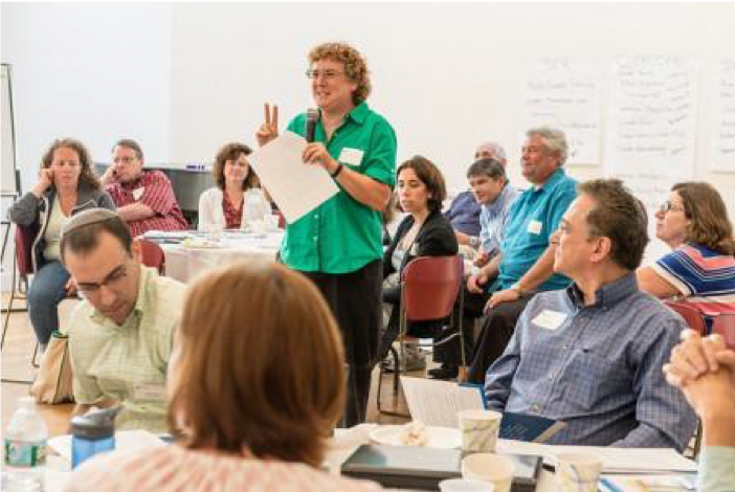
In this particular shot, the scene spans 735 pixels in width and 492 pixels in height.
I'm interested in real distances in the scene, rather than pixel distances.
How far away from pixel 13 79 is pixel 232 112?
2069 mm

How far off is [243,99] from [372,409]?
4.25 meters

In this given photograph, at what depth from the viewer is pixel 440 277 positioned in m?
5.03

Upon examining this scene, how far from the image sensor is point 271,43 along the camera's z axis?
8586mm

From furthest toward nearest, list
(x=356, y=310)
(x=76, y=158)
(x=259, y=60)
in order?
(x=259, y=60), (x=76, y=158), (x=356, y=310)

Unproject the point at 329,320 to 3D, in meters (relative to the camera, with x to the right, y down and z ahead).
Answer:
(-0.04, 0.08, 1.11)

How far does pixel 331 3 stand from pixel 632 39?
251cm

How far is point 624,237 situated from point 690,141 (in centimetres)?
495

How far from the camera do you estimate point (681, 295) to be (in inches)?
166

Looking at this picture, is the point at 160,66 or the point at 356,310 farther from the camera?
the point at 160,66

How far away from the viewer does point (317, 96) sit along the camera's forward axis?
380 centimetres

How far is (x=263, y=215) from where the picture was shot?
6504 millimetres

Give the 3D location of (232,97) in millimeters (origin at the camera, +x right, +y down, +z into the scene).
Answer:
(-1183, -1303, 8766)

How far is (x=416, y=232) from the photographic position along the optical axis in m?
5.67

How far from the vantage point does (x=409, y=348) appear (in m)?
6.32

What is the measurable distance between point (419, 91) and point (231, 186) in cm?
215

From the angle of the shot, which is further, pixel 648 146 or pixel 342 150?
pixel 648 146

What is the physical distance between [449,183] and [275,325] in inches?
274

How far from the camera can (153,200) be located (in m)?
6.77

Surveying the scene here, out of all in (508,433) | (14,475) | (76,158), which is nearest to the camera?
(14,475)

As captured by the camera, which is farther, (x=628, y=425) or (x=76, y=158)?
(x=76, y=158)

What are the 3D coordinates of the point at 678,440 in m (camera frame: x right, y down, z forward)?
(0.71, 0.44, 2.28)

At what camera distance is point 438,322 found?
5277mm
